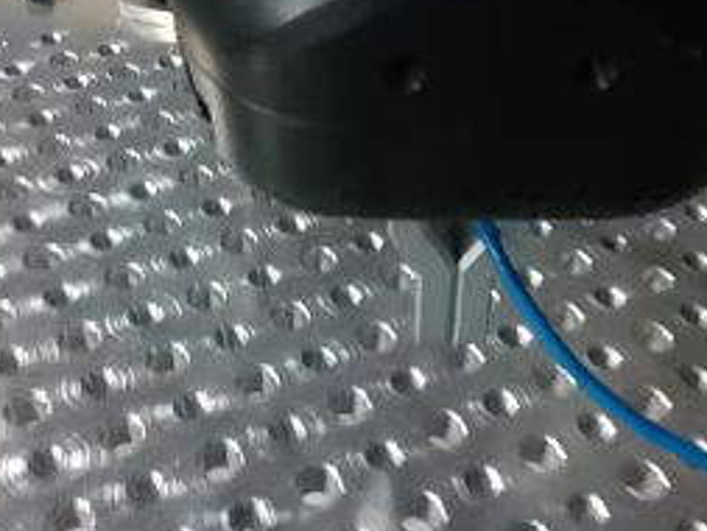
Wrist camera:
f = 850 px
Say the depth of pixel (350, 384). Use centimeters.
About 17.8 cm

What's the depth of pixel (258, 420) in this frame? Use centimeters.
About 17.0 cm

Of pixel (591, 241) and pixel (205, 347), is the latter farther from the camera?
Nope

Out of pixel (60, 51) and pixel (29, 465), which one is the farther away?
Pixel (60, 51)

